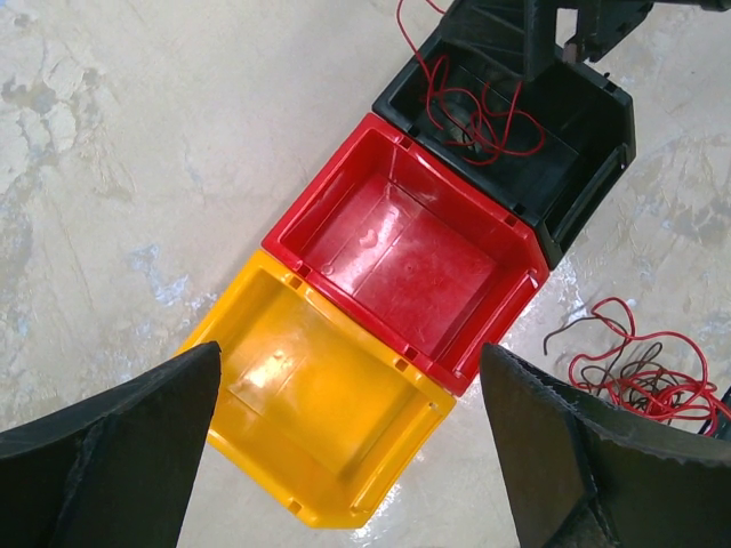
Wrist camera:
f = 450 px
**Question:** How far does the hand need to go straight ahead to be even with the black bin @ (554, 187)? Answer in m.
**Answer:** 0.230 m

**Question:** What's the forward offset of the yellow bin @ (323, 416) from the fingertips along the tool axis? Answer in m.
**Answer:** 0.076 m

**Question:** How far laterally do the gripper fingers have to travel to be aligned with the yellow bin @ (323, 416)? Answer in m.
**Answer:** 0.031 m left

**Question:** Lateral offset, tool tip to the black bin @ (554, 187)? Answer in m.
**Answer:** 0.166 m right

